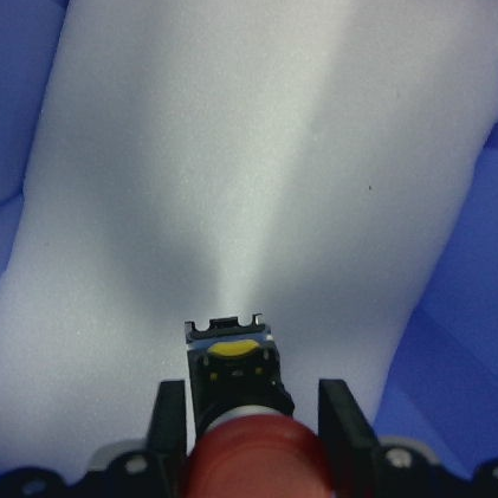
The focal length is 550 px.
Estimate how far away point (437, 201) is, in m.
0.223
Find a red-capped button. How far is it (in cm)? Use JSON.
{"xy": [257, 456], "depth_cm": 13.2}
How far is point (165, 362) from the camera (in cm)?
23.2
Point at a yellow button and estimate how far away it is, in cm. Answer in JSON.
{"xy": [238, 349], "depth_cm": 17.2}
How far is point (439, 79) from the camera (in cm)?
21.4
